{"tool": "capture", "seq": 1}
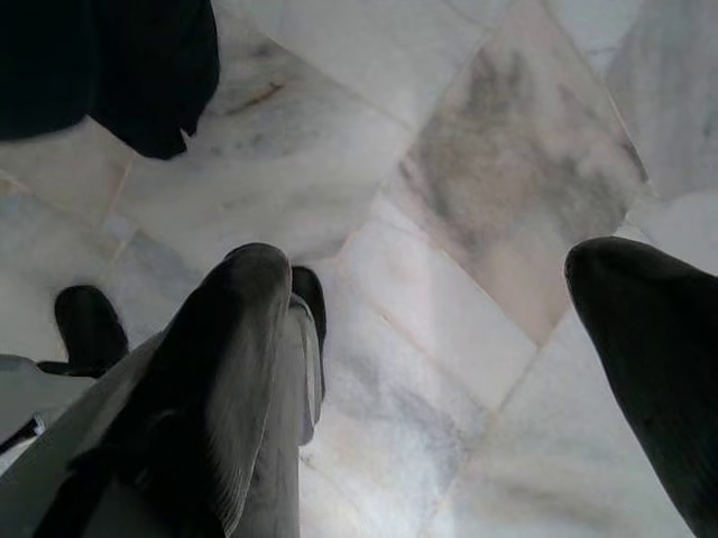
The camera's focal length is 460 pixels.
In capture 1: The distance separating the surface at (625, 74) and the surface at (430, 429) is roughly 56.7 centimetres.
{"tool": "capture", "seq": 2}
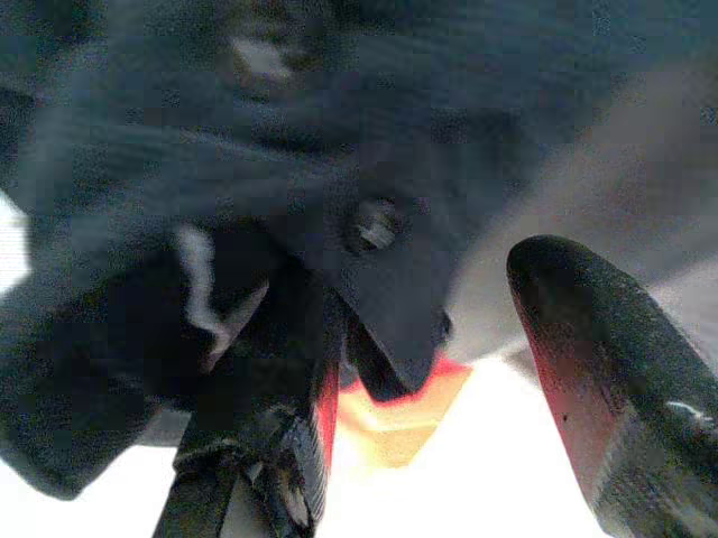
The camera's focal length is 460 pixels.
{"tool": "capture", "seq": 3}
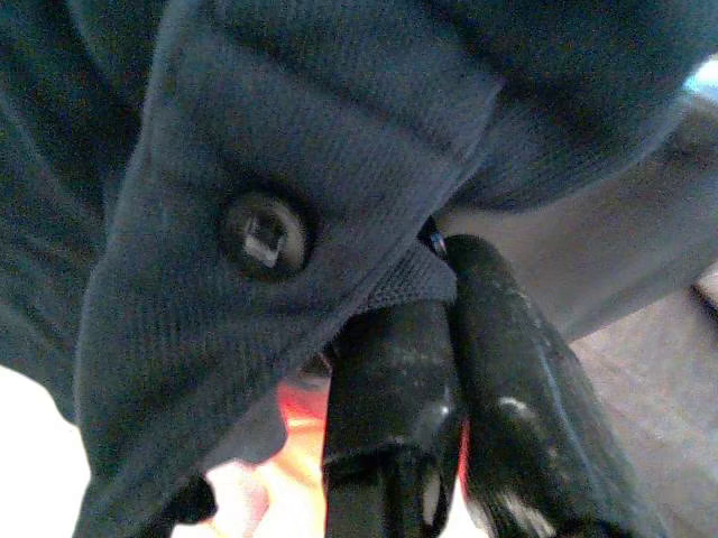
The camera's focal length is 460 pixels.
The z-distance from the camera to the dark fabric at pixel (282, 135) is 5.4 centimetres.
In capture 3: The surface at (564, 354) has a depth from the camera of 6.2 centimetres.
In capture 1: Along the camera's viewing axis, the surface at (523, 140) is 62.7 centimetres out.
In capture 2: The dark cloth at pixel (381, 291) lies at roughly 8.2 centimetres from the camera.
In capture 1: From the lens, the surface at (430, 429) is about 62.0 centimetres away.
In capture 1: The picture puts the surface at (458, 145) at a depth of 62.1 centimetres.
